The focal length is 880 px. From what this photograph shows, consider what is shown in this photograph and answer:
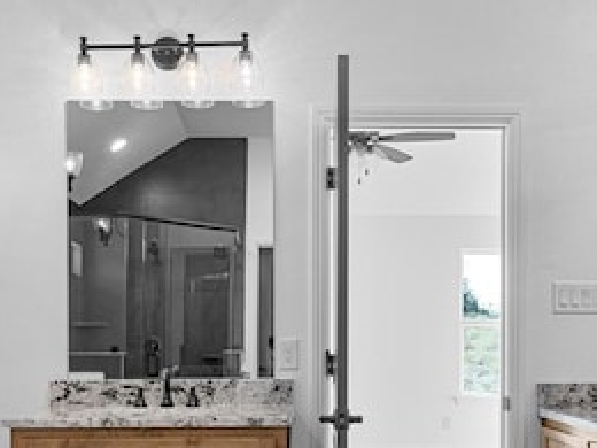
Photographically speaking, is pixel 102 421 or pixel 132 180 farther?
pixel 132 180

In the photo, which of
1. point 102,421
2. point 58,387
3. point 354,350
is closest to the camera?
point 102,421

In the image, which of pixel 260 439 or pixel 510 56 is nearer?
pixel 260 439

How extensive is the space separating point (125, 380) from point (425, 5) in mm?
1880

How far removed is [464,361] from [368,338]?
979 millimetres

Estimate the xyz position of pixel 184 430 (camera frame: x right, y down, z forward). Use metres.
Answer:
(-0.37, 0.67, 2.81)

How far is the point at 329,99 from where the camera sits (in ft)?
11.6

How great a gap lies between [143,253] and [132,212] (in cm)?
17

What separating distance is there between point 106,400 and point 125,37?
1413mm

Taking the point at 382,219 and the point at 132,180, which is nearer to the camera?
the point at 132,180

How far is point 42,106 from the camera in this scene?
3.52m

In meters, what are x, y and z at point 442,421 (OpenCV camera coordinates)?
(1.40, 1.93, 8.44)

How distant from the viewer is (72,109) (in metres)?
3.51

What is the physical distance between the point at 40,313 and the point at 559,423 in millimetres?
2023

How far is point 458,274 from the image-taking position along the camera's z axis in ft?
28.5

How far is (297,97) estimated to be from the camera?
3536 millimetres

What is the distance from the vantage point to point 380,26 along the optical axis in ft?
11.8

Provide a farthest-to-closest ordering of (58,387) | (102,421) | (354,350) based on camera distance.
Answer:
(354,350), (58,387), (102,421)

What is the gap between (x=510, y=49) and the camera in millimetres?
3598

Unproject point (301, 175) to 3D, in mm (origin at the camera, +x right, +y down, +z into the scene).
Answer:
(12, -179, 3511)

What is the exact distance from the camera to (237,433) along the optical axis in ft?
9.25

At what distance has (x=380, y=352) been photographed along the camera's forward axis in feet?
28.0

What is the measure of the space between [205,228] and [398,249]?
212 inches
